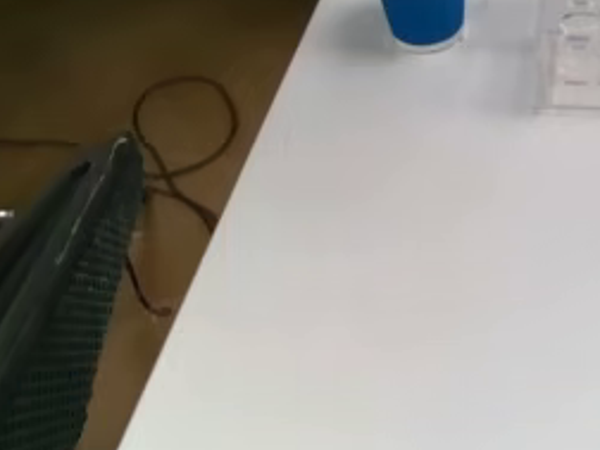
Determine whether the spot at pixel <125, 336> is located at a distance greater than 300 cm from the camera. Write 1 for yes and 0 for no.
0
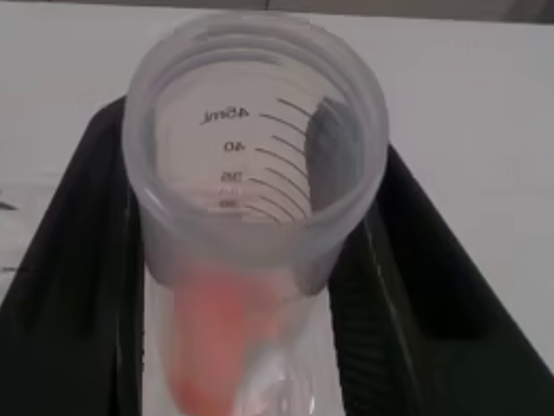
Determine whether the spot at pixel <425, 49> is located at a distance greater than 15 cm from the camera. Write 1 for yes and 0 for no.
1
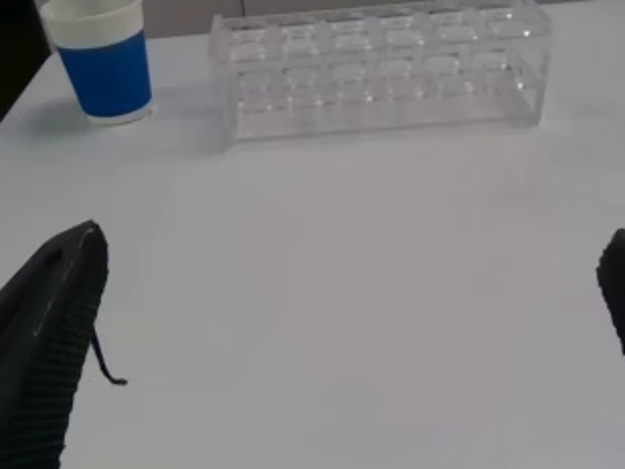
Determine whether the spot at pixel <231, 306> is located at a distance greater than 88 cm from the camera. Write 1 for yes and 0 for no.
0
